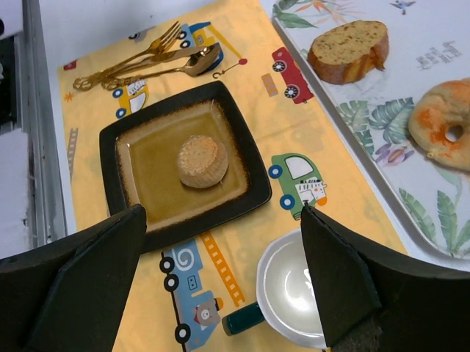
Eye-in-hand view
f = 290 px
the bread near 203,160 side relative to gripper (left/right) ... Left
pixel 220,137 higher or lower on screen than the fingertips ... Higher
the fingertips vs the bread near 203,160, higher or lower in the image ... Lower
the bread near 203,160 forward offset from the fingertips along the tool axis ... 15 centimeters
